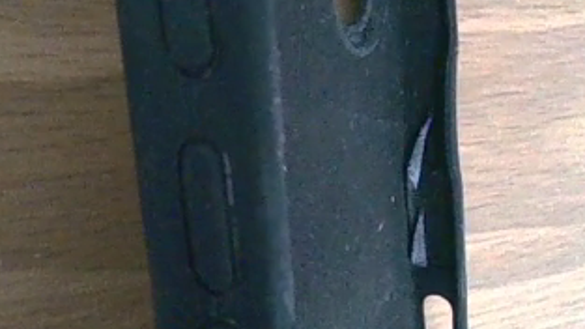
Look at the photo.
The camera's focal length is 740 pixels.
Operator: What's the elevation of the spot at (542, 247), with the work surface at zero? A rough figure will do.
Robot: 0 centimetres
